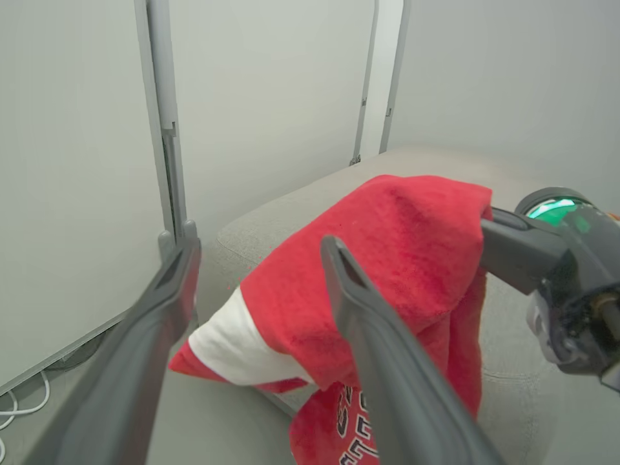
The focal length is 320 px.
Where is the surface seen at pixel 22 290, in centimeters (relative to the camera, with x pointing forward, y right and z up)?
(51.9, -53.4, -11.1)

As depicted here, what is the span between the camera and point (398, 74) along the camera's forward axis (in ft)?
4.233

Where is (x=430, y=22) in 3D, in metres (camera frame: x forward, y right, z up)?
(1.162, 0.438, 0.766)

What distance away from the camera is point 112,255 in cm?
66.2

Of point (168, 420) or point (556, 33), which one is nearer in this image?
point (168, 420)

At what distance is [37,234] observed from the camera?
1.686 feet

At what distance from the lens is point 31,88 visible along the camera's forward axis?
443 millimetres

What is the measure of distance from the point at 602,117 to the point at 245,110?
3.554ft

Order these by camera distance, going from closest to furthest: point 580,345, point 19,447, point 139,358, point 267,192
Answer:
point 139,358, point 580,345, point 19,447, point 267,192

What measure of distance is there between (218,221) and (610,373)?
0.900 metres

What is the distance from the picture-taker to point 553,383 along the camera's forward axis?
369 millimetres

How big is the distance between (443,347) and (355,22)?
1.377 meters

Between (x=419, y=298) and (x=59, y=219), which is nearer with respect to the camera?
(x=419, y=298)

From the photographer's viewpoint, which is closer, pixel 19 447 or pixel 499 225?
pixel 499 225

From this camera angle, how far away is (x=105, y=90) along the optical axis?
54.6cm

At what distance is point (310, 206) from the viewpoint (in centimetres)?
64.2

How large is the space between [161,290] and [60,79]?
0.620 metres

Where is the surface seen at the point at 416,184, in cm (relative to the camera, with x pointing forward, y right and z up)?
(15.0, 4.8, 2.2)

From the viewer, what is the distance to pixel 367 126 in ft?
4.736

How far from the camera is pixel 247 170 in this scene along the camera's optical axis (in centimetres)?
96.8

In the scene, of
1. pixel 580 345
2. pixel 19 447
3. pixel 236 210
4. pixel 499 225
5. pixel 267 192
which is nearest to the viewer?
pixel 580 345

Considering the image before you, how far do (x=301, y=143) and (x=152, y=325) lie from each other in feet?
3.804

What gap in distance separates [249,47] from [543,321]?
2.940 feet
